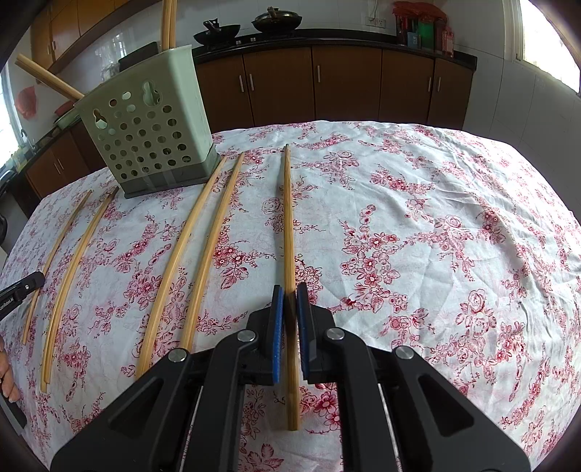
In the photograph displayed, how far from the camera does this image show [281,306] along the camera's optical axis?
10.1 cm

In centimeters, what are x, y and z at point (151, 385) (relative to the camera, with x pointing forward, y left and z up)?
(4.8, 4.3, -4.7)

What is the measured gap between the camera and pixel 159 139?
0.18 meters

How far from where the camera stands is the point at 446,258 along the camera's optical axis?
134 mm

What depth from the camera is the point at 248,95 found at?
43.43 inches

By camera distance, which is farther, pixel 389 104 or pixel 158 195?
pixel 389 104

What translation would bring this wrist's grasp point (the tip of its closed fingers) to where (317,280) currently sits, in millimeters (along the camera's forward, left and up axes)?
(7, -16, 9)

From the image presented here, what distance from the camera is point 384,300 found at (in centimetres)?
12.2

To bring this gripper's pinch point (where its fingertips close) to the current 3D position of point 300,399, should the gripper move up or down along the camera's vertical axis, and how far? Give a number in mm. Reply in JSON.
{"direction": "down", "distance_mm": 46}

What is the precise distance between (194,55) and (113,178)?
164.0 cm

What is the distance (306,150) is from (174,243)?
0.563 feet

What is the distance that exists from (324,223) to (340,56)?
4.170 ft

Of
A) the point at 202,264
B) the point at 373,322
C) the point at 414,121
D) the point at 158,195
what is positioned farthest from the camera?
the point at 414,121

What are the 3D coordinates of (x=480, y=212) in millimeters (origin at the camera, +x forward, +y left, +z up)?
(157, -182, 22)

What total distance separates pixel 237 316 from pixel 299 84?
131.4 cm

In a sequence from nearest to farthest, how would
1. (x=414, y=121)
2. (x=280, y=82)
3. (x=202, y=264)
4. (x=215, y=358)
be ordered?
(x=215, y=358) < (x=202, y=264) < (x=280, y=82) < (x=414, y=121)

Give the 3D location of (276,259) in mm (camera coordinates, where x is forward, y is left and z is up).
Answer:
(150, 9, -15)

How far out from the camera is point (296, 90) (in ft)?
3.61

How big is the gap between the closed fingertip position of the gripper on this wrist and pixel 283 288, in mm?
9

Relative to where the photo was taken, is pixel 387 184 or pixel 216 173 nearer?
pixel 387 184

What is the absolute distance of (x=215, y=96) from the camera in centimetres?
108.1

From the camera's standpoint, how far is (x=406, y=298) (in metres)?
0.12

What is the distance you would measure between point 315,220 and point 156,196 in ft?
0.59

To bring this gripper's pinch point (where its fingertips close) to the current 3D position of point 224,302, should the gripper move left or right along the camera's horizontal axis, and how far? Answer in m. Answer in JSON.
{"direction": "left", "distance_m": 0.042}

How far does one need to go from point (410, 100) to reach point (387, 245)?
147.4 centimetres

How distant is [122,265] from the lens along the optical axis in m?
0.16

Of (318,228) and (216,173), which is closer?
(318,228)
